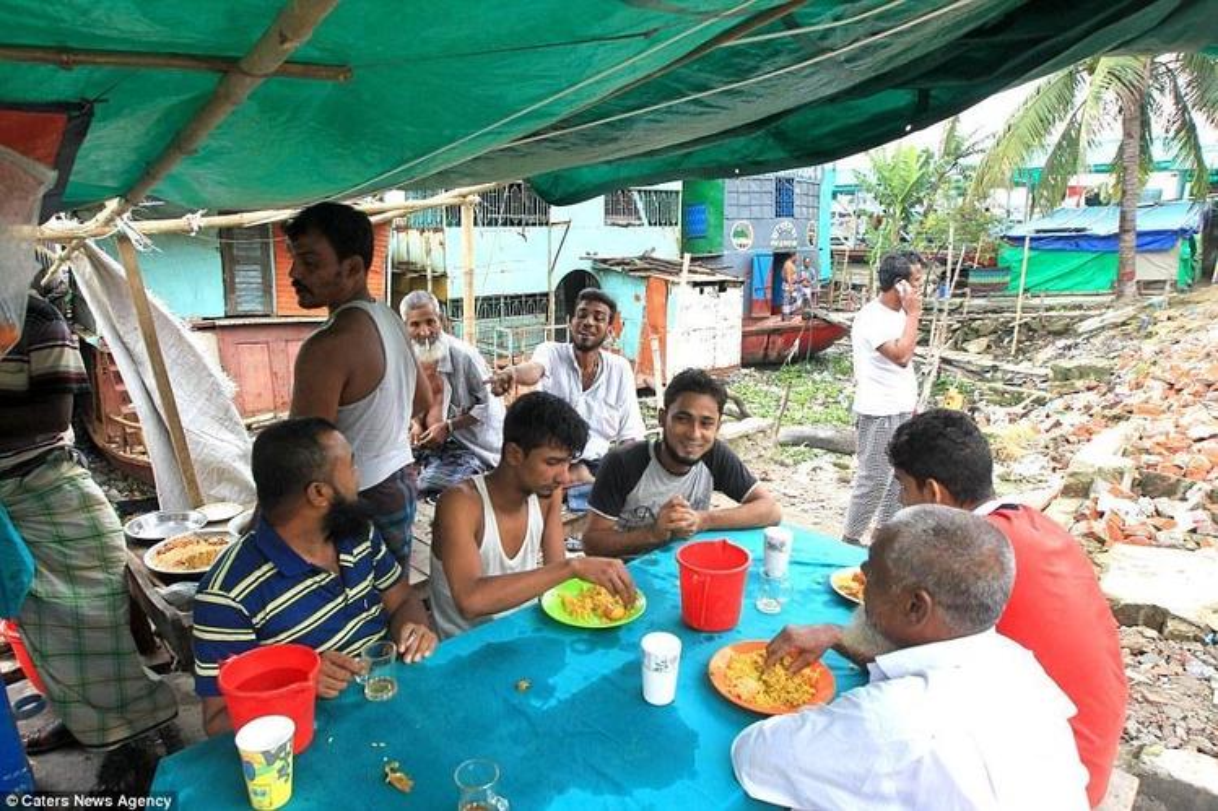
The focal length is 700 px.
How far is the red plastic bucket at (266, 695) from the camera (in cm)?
154.3
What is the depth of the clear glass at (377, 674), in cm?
184.9
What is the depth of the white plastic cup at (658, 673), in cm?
174.7
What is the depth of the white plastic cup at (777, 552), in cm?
252.0
